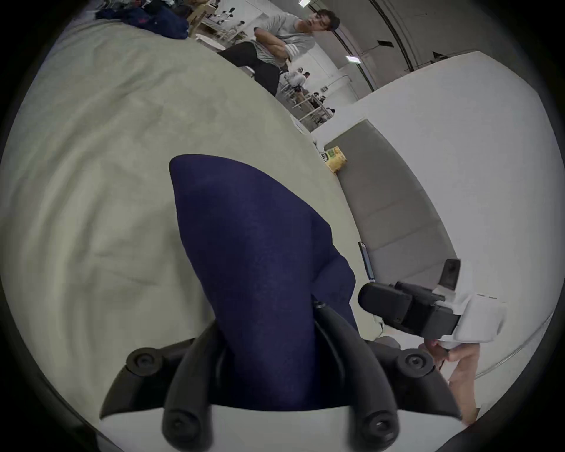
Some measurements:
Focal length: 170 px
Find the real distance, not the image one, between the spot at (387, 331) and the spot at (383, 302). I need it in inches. 22.3 inches
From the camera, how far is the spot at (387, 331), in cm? 49.4 centimeters
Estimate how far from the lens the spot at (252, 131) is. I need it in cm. 33.5 centimeters
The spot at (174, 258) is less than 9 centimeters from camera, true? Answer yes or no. no
